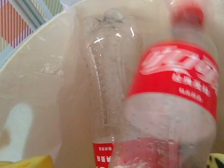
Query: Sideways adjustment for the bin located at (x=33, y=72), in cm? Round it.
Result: 8 cm left
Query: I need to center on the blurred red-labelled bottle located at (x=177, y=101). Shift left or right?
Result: right
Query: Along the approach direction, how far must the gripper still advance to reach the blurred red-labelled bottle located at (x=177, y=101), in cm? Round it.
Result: ~2 cm
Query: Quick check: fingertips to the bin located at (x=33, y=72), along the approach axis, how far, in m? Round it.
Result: ~0.09 m
